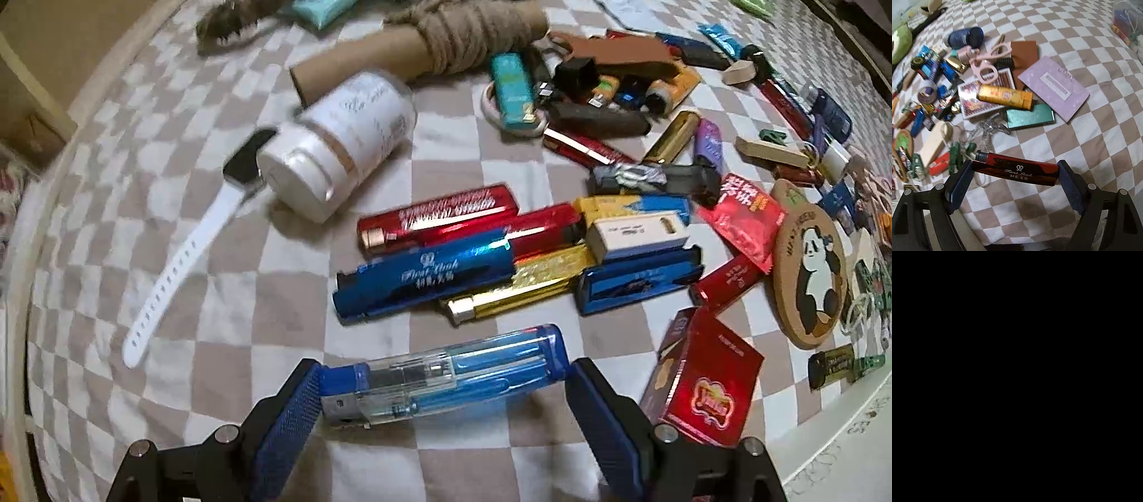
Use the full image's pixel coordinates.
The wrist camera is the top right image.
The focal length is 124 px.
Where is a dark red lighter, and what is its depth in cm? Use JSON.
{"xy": [1016, 168], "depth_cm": 10.5}
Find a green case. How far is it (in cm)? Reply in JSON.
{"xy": [1029, 116], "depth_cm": 16.5}
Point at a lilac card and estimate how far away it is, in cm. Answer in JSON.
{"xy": [1054, 89], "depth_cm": 15.9}
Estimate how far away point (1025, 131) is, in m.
0.17
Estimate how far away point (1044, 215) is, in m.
0.14
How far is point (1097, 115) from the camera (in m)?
0.15
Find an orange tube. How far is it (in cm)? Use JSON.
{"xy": [1004, 96], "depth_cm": 16.1}
